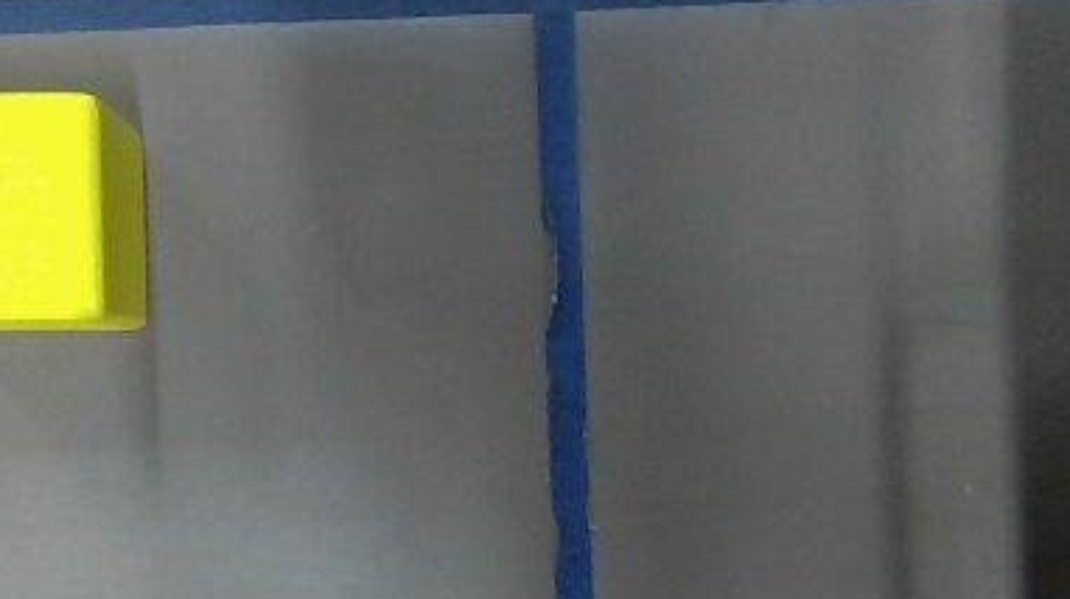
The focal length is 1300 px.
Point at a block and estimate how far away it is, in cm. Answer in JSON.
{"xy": [12, 194], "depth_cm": 28.2}
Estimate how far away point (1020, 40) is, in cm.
32.2
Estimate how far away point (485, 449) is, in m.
0.333
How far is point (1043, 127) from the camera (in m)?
0.324
